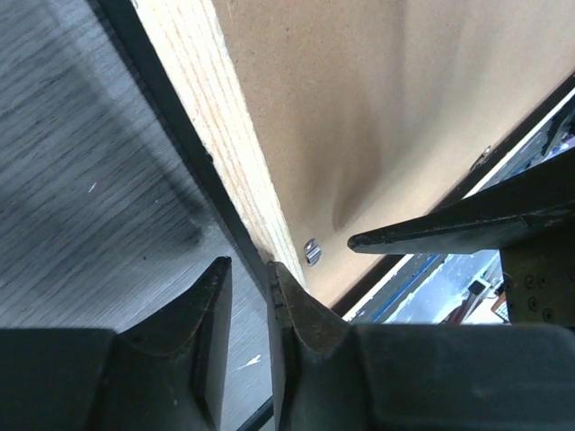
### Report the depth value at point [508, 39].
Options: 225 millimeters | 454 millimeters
225 millimeters

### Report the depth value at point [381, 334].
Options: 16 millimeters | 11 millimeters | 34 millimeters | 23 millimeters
34 millimeters

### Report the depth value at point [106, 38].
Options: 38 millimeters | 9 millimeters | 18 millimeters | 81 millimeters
81 millimeters

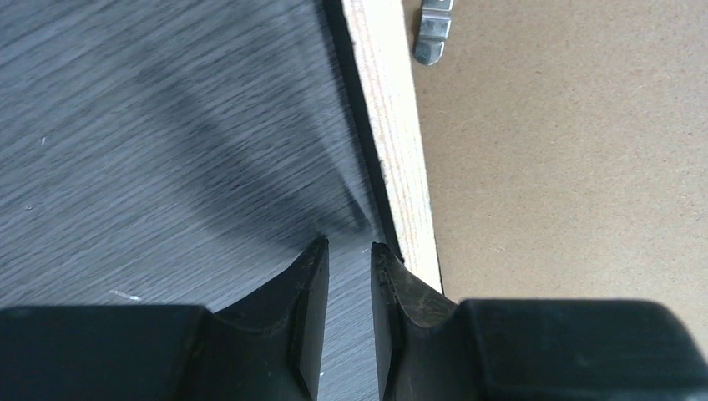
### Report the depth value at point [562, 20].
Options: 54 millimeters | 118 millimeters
118 millimeters

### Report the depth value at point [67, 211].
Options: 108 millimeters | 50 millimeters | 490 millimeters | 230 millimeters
108 millimeters

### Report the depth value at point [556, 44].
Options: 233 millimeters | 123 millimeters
123 millimeters

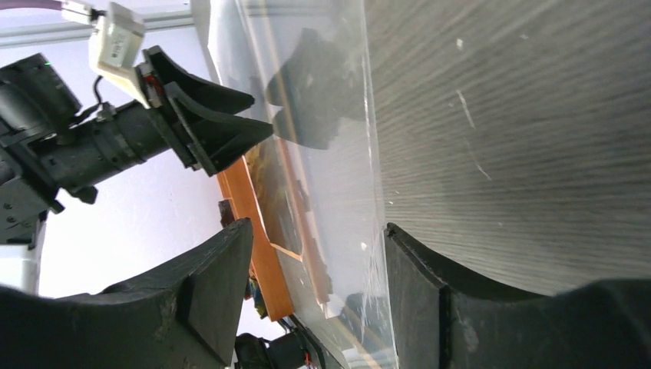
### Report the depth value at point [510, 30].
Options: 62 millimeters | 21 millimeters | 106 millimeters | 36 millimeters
106 millimeters

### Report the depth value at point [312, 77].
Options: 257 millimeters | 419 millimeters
257 millimeters

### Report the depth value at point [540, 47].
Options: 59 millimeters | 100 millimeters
100 millimeters

